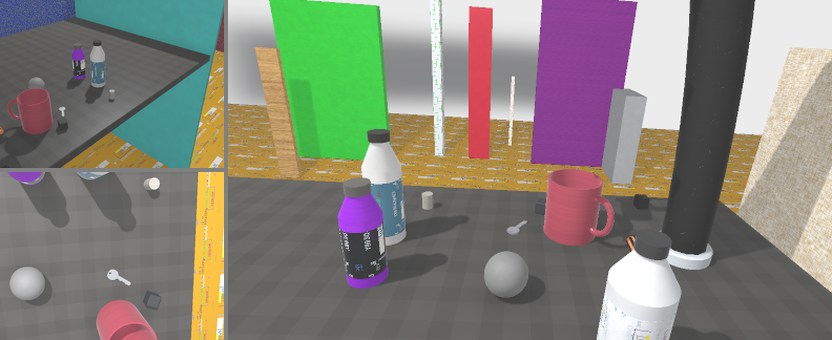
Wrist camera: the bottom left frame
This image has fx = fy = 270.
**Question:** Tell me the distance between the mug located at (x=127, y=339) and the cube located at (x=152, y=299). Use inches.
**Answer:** 3.9

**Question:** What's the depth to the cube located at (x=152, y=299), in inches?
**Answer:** 20.3

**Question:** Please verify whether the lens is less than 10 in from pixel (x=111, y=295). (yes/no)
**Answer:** No.

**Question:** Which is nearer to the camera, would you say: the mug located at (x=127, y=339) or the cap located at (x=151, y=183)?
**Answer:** cap

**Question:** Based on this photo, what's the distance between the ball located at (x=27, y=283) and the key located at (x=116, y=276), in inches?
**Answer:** 6.5

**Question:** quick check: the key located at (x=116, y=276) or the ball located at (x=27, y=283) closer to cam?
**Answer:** ball

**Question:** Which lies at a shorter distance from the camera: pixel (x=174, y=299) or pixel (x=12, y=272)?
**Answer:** pixel (x=12, y=272)

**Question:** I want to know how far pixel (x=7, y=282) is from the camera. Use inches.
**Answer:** 18.8

